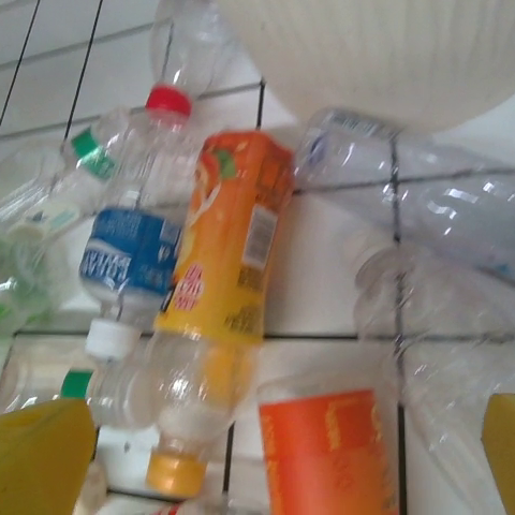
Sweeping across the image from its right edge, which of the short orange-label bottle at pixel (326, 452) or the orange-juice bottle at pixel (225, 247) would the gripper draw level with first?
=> the short orange-label bottle
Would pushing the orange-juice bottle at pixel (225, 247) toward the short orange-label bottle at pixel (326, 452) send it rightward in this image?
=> yes
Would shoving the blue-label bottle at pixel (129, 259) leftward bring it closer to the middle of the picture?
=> no
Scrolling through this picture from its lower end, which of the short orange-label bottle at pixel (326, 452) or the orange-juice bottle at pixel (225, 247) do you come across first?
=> the short orange-label bottle
